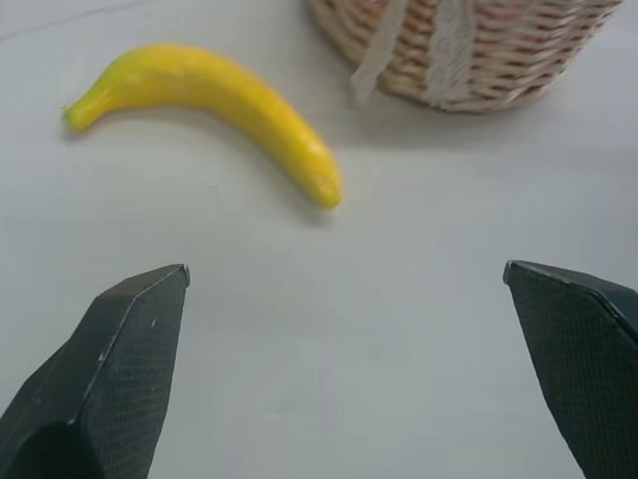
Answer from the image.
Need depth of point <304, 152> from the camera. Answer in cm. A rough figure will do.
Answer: 24 cm
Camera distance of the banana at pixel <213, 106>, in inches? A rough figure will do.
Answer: 10 in
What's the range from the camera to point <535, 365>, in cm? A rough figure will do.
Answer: 9 cm
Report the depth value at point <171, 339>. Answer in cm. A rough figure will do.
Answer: 9 cm
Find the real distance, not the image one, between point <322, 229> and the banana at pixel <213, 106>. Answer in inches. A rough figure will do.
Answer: 4 in
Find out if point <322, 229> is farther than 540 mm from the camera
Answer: No
